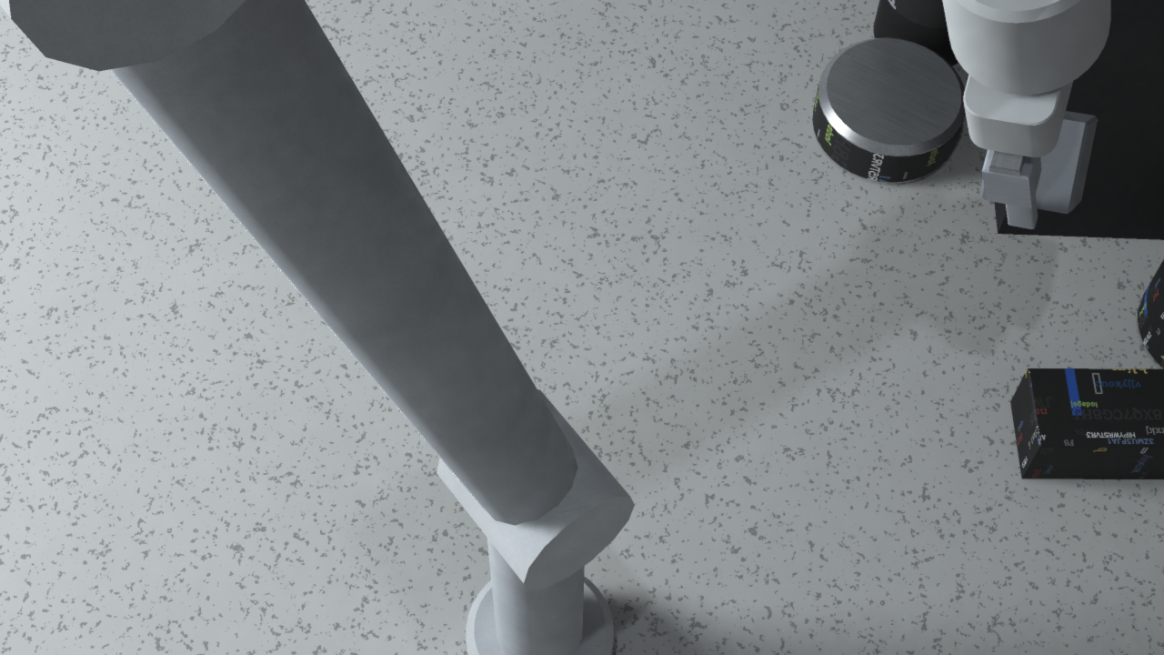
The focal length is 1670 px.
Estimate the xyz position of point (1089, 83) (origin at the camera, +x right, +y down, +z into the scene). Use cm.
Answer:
(25.2, -12.1, 82.7)

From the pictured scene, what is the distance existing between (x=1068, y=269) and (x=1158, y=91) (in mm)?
134

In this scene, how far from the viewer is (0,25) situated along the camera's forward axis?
1.01 meters

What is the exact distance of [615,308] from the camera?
0.92m

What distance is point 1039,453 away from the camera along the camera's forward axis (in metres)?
0.84

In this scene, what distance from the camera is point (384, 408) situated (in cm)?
88.4

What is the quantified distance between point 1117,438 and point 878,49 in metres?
0.27

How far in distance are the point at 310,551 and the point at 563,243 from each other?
8.90 inches

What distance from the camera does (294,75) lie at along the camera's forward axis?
0.34 m

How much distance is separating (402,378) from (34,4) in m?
0.22

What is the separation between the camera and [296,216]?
0.38m

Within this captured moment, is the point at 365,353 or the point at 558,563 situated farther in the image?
the point at 558,563

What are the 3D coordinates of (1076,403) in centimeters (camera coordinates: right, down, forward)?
(25.1, 3.9, 84.6)

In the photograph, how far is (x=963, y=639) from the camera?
0.82 meters

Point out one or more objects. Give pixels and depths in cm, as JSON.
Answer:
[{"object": "can", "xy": [888, 110], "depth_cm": 94.4}]

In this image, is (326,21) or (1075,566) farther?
(326,21)

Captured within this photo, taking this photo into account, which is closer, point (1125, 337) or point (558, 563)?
point (558, 563)

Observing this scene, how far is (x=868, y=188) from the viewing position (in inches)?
37.76
